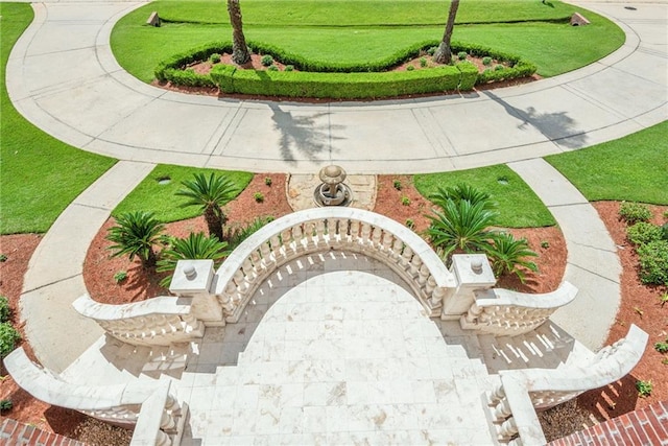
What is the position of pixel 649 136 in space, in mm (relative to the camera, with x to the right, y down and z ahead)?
(13383, -3672, 14203)

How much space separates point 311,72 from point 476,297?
46.6 feet

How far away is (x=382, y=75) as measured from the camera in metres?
16.2

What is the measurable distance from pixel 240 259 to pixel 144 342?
9.31 ft

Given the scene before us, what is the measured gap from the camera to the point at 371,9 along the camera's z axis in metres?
24.9

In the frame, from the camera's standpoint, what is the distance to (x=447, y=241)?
941cm

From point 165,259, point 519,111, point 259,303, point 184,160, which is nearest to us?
point 259,303

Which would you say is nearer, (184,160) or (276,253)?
(276,253)

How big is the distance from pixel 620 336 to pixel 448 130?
31.5 feet

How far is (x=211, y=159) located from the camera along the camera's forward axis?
13250mm

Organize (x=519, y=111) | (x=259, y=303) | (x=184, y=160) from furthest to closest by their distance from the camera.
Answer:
1. (x=519, y=111)
2. (x=184, y=160)
3. (x=259, y=303)

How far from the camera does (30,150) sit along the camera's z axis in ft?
44.9

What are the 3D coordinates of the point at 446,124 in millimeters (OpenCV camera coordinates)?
(4997, -4369, 14922)

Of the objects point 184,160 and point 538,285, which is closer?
point 538,285

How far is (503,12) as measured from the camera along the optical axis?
2498cm

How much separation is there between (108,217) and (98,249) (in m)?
1.37

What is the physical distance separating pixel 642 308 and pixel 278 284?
9.46 metres

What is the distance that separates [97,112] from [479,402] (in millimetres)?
18870

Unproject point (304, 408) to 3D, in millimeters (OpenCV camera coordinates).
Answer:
(-577, 3604, 6500)

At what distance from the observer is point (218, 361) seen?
23.4ft

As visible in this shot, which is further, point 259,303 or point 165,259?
point 165,259

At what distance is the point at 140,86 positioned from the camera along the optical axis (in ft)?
57.0

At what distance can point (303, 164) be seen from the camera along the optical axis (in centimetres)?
1291
